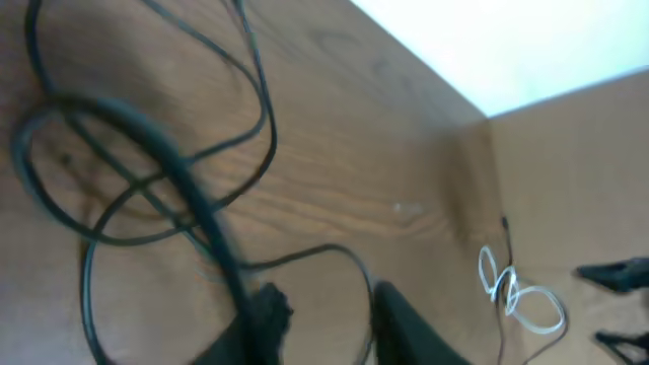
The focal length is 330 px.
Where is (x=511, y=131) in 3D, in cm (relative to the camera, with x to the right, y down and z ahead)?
(49.7, -13.9, 88.3)

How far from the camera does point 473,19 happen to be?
1.806ft

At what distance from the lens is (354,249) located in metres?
0.385

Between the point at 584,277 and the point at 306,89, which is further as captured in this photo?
the point at 584,277

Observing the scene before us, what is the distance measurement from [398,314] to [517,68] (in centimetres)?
79.1

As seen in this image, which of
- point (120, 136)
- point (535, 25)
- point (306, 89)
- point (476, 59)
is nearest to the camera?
point (120, 136)

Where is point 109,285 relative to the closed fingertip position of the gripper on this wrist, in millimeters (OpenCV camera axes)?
(-135, 30, 107)

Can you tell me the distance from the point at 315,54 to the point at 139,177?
0.855 ft

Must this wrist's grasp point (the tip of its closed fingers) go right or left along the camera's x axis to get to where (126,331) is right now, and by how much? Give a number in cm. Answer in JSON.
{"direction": "left", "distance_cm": 12.5}

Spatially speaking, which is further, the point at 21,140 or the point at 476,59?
the point at 476,59

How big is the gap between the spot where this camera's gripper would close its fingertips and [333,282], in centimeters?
26.4

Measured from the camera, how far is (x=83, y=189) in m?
0.202

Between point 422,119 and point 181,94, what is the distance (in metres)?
0.446

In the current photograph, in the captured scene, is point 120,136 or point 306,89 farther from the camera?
point 306,89

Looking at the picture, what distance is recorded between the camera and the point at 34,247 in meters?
0.181

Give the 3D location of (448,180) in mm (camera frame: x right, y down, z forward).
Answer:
(234, -4, 636)

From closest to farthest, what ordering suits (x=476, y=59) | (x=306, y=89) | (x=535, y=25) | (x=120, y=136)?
(x=120, y=136)
(x=306, y=89)
(x=535, y=25)
(x=476, y=59)

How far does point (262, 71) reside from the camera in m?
0.331

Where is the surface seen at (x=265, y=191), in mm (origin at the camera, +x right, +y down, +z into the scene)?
(-58, 8, 306)

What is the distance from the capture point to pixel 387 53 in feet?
1.793

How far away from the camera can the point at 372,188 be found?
1.436ft

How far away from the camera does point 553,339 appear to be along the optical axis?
0.752 meters

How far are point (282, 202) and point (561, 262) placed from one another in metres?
0.760

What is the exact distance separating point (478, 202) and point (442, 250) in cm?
23.9

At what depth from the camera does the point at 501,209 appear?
2.832 feet

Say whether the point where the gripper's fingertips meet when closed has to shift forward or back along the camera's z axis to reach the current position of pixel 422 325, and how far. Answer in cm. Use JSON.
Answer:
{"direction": "back", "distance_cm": 2.7}

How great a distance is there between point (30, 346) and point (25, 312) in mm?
18
